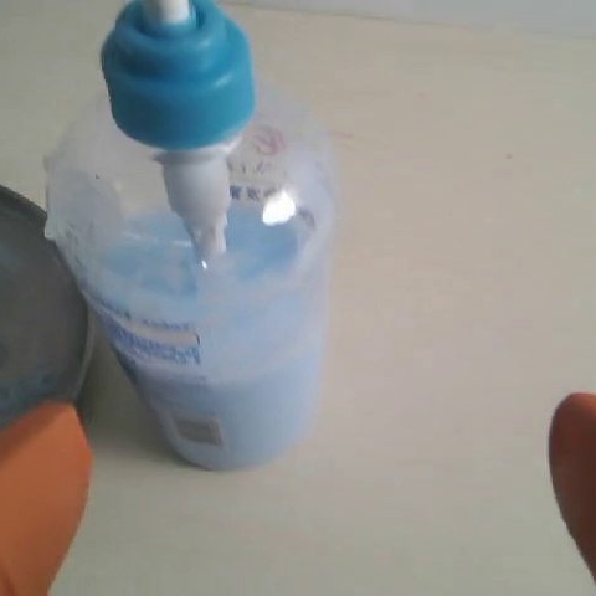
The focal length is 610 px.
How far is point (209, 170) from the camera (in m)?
0.15
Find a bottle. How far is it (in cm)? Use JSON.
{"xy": [191, 180], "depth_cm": 15.5}
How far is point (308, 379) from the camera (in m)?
0.26
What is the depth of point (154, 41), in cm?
13.1
